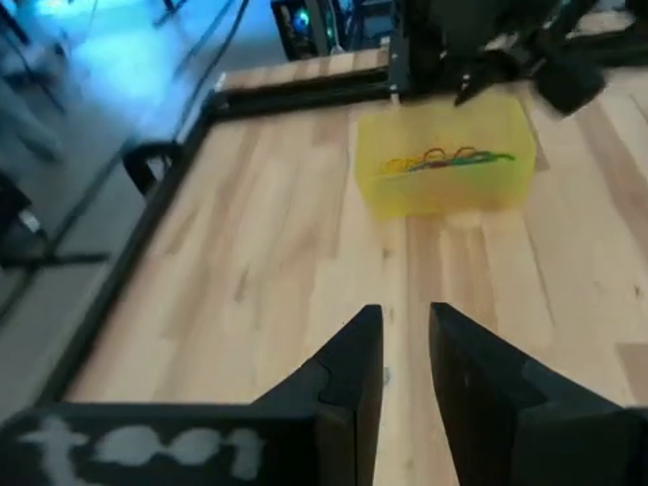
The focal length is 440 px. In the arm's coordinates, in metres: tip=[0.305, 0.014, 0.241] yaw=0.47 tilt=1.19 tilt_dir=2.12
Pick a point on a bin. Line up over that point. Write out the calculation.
Bin: at (447, 170)
Going straight down, the gripper lands: below the image
Offset right in the image ~ 0.038 m
Offset up in the image ~ 0.309 m
Image right, in the arm's axes = (cos(yaw), sin(yaw)) = (cos(0.47), sin(0.47)) = (0.892, 0.453)
Image up, in the arm's axes = (-sin(yaw), cos(yaw)) = (-0.453, 0.892)
Move = offset right * image right + offset up * image up = 0.038 * (0.892, 0.453) + 0.309 * (-0.453, 0.892) = (-0.106, 0.293) m
New position = tip + move = (0.305, 0.014) + (-0.106, 0.293) = (0.199, 0.307) m
Distance to move = sqrt((-0.106)**2 + 0.293**2) = 0.312 m
Lined up before moving (within 0.02 m)? 0.312 >= 0.02, so no
